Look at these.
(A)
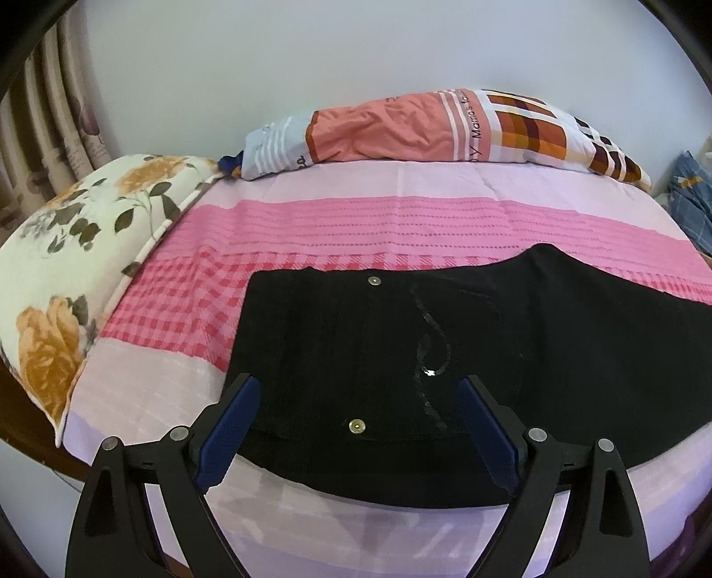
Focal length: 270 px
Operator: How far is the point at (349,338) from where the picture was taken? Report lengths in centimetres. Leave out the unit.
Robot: 18.8
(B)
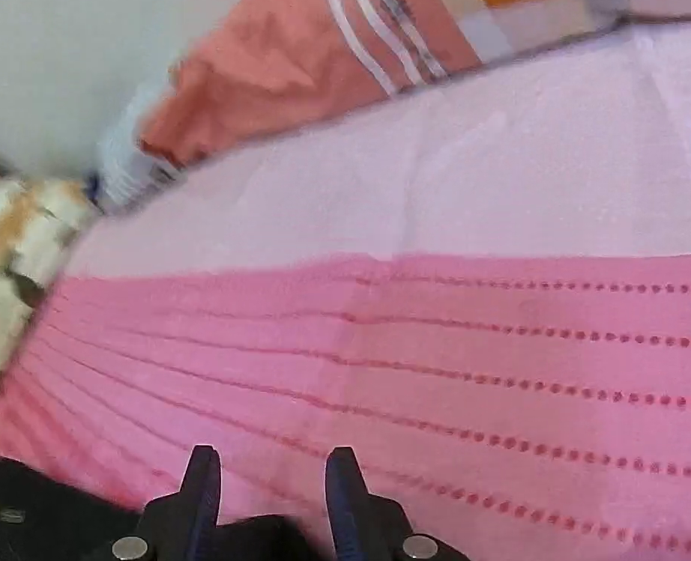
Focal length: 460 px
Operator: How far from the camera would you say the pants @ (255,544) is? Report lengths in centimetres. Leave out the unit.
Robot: 12.7
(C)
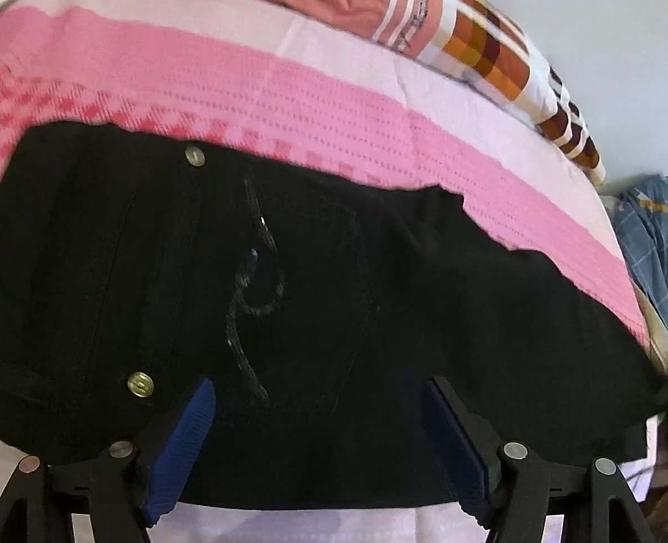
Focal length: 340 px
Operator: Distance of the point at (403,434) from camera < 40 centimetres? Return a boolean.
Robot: true
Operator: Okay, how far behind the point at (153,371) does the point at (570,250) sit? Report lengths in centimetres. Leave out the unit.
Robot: 26.3
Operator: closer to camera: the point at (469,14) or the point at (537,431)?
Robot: point at (537,431)
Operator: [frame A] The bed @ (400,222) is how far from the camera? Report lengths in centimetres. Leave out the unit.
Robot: 32.7
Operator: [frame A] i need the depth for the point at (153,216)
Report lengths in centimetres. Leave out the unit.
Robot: 36.3
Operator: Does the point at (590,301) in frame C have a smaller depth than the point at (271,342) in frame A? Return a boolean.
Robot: false
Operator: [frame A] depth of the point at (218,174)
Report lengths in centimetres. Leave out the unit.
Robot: 49.5
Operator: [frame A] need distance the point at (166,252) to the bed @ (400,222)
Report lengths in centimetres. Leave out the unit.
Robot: 37.7
